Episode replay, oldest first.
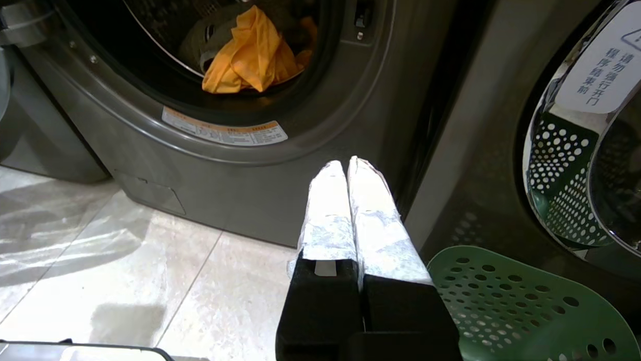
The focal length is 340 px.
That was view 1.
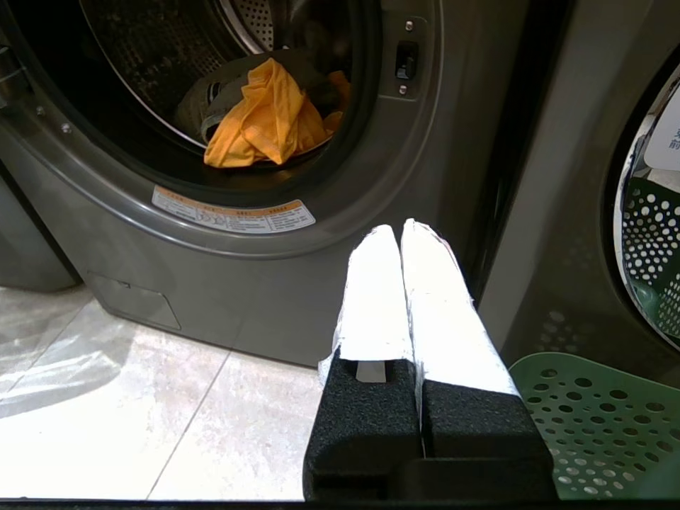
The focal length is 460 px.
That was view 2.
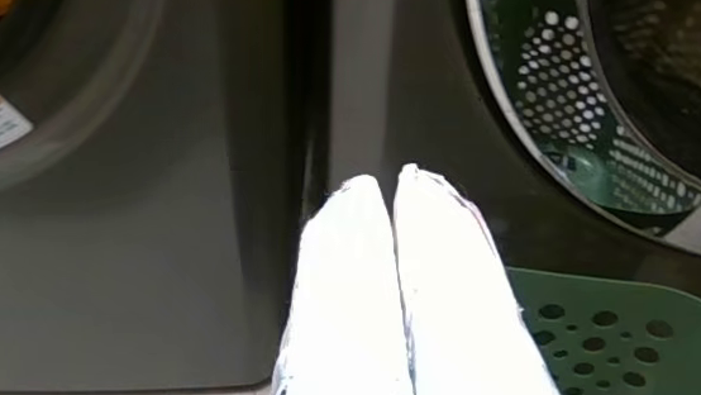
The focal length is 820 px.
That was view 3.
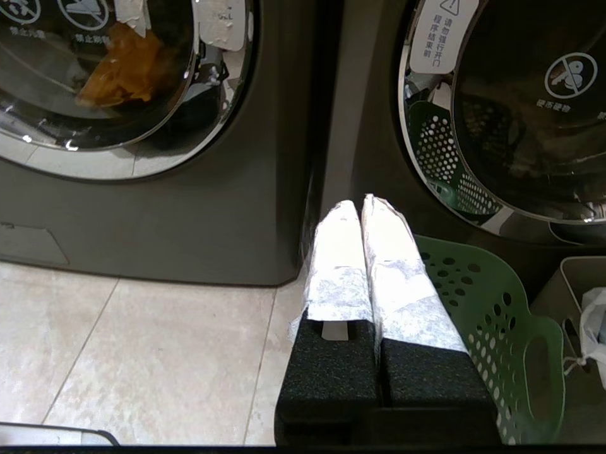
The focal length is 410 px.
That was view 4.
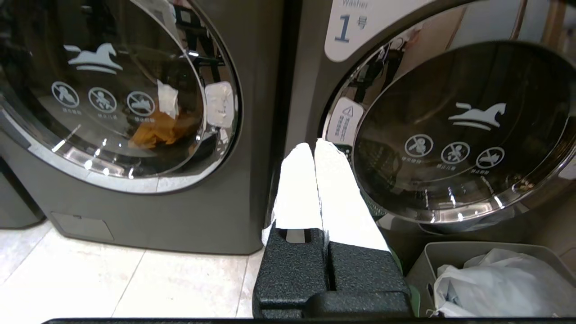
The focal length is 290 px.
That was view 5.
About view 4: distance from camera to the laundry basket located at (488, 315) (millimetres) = 631
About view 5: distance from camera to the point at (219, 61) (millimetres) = 525
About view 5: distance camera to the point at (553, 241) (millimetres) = 777
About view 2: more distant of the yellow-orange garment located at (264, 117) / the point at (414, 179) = yellow-orange garment located at (264, 117)
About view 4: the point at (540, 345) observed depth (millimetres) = 486
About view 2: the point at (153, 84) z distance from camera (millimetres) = 716
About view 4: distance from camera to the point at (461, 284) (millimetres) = 653
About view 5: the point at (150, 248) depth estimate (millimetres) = 937
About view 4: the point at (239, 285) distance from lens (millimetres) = 905
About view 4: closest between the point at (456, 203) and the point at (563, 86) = point at (563, 86)
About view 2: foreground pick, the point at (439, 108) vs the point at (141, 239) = point at (439, 108)
